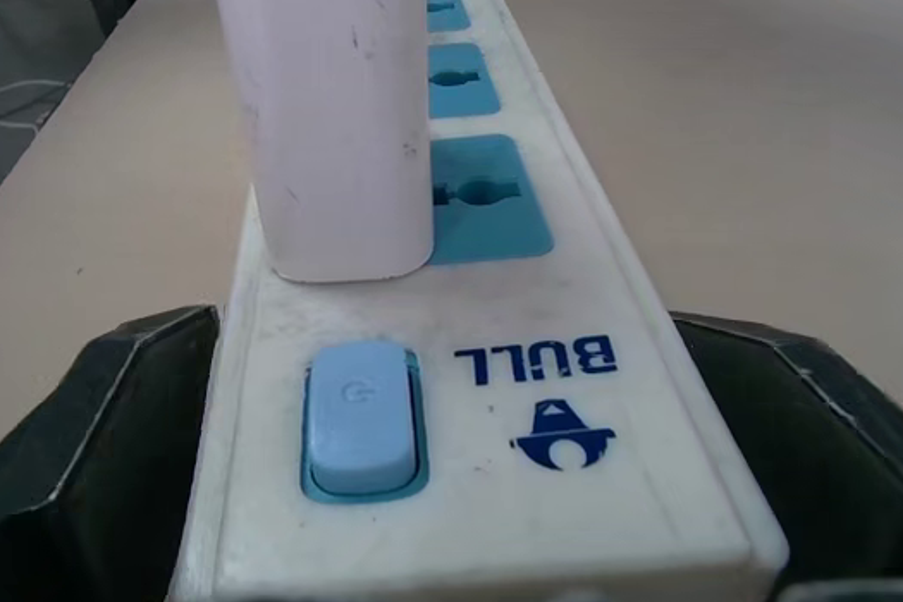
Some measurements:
### Guess the length of the blue switch near 360,420.
1.6 centimeters

### I want to know how far the blue switch near 360,420 is from the camera.
1. 3.1 centimeters
2. 6.8 centimeters
2

### How wide is the blue switch near 360,420, so I know how far to open the claw?
1.1 centimeters

### how far apart the blue switch near 360,420 and the power strip near 585,470
1. 3.7 centimeters
2. 6.3 centimeters
3. 2.2 centimeters
3

